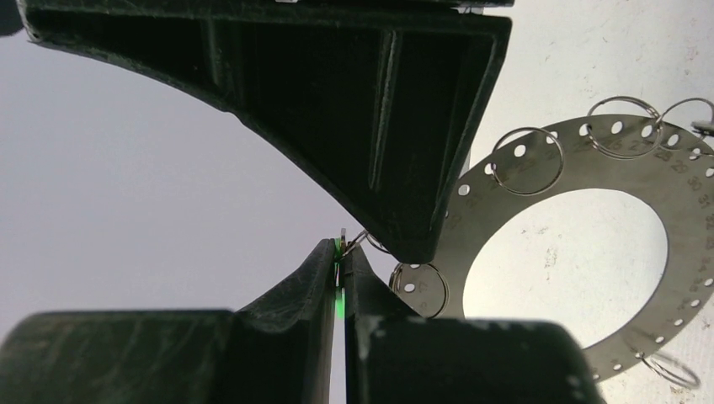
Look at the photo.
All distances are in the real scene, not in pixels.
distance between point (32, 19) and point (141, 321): 3 in
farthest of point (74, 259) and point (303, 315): point (74, 259)
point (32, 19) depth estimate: 3 in
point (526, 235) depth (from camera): 17 in
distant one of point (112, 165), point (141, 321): point (112, 165)
